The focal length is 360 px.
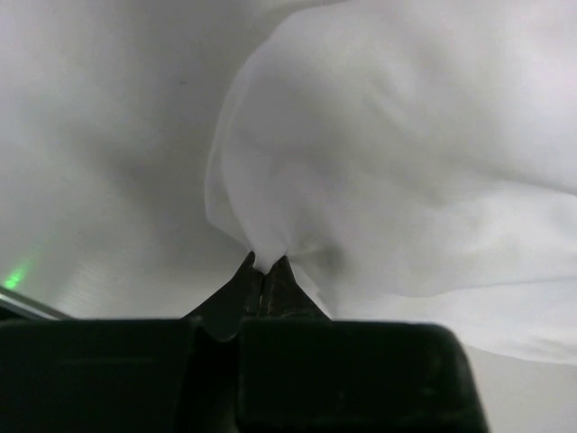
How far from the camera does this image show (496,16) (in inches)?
3.35

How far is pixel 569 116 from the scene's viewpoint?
10.2 cm

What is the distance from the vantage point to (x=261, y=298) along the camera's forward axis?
0.311 ft

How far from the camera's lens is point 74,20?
0.09 m

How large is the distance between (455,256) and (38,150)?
0.16 meters

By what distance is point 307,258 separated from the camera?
0.498 ft

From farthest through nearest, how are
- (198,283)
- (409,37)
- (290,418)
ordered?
(198,283), (409,37), (290,418)

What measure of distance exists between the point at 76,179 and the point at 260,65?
8.0cm

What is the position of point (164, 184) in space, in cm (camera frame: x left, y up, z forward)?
(4.2, 1.3, 12.7)

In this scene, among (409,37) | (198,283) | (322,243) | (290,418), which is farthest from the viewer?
(198,283)

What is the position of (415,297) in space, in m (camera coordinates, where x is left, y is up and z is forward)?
(-0.062, -0.036, 0.165)

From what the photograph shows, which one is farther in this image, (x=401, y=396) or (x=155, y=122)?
(x=155, y=122)

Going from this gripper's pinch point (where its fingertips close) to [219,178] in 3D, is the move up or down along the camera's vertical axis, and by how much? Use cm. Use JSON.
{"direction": "up", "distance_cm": 3.1}

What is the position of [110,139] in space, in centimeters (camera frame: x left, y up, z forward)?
(5.6, 2.6, 11.5)

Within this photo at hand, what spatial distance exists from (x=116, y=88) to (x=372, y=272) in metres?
0.12

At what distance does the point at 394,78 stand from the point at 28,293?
0.635 ft

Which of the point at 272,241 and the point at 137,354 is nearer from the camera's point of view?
the point at 137,354

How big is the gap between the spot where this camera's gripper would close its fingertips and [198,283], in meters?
0.04

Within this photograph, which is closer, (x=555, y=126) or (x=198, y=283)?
(x=555, y=126)

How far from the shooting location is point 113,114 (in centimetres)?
10.9

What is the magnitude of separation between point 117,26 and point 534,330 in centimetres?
21.7

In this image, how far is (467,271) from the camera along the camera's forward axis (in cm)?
15.1

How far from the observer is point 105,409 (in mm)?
30

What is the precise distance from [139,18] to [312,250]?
0.327 ft

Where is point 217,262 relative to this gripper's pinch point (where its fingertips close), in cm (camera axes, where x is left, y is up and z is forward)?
(2.2, -0.2, 0.5)

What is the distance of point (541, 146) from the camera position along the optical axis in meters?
0.11

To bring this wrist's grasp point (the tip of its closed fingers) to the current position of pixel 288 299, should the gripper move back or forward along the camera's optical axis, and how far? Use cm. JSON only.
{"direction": "back", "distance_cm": 5.7}
